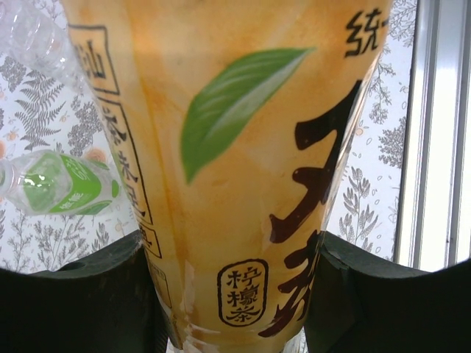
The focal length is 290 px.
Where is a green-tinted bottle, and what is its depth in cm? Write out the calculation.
Position in the image: (62, 184)
Opposite edges: (60, 153), (61, 214)
Size in pixels = √((61 - 60)² + (214 - 153)²) = 61 px
Real size ≈ 6.4 cm
Depth = focal length · real size / size in pixels = 290 · 6.4 / 61 = 30.4 cm
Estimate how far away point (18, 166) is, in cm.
25.3
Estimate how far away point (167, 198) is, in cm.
6.3
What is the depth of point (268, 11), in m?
0.044
